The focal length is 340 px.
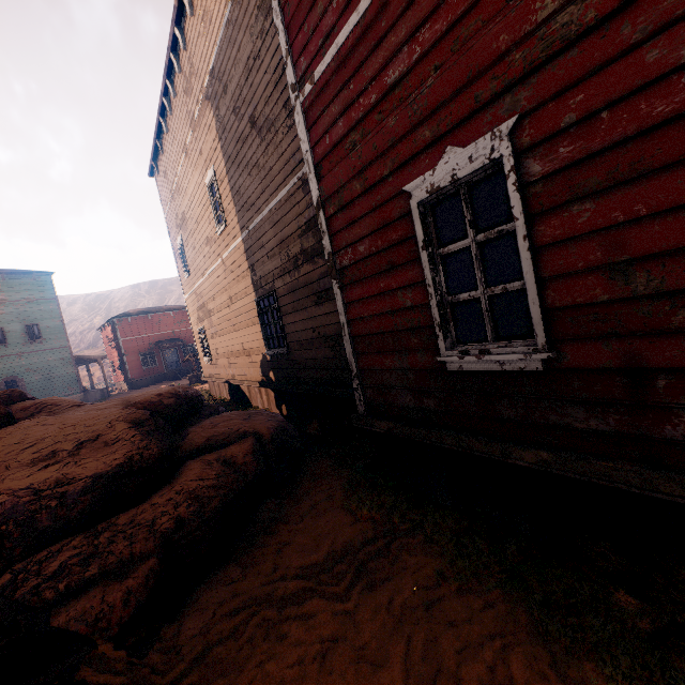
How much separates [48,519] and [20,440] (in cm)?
188

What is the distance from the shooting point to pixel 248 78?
7.00m

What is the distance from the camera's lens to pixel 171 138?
12.7 metres

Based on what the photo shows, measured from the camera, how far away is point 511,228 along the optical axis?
8.21 ft

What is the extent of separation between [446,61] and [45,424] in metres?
6.46

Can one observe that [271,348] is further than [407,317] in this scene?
Yes

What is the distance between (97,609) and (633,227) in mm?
4616

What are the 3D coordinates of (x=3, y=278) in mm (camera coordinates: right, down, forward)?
(-25221, -4741, 25500)

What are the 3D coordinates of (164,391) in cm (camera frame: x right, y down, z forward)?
(-348, 95, 668)

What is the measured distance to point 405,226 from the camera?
3254mm

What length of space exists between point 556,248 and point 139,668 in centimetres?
417

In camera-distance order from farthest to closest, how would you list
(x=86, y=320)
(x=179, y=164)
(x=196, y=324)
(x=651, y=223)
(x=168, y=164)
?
(x=86, y=320), (x=196, y=324), (x=168, y=164), (x=179, y=164), (x=651, y=223)

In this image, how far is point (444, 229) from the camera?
218 inches

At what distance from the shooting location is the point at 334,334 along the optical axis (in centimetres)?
637

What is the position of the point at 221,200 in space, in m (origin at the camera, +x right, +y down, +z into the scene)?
(-3.46, -4.04, 9.75)

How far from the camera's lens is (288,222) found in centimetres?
689

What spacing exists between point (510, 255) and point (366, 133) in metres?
4.31

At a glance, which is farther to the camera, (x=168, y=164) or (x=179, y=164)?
(x=168, y=164)

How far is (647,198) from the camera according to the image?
72.4 inches

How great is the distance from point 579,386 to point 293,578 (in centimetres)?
299

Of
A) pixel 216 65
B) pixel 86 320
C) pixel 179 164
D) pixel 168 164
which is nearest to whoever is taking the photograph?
pixel 216 65

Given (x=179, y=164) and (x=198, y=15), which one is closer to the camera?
(x=198, y=15)

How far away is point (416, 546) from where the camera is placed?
332 cm
